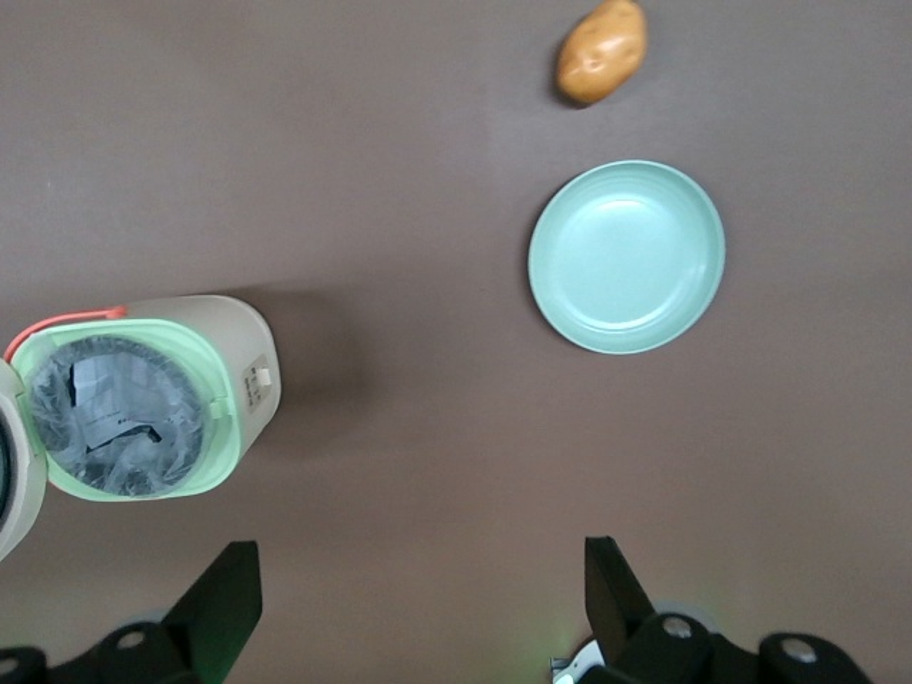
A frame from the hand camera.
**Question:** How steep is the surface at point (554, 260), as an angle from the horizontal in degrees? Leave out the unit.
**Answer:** 17

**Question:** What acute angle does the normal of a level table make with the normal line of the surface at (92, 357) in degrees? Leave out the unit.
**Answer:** 10

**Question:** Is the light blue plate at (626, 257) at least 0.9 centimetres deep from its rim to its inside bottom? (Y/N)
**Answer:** Y.

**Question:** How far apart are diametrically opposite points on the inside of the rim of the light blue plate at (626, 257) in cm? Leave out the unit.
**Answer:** 18.7

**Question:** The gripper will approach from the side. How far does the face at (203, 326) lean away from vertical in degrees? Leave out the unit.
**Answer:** 4

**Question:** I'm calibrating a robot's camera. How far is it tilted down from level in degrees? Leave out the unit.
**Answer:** 75

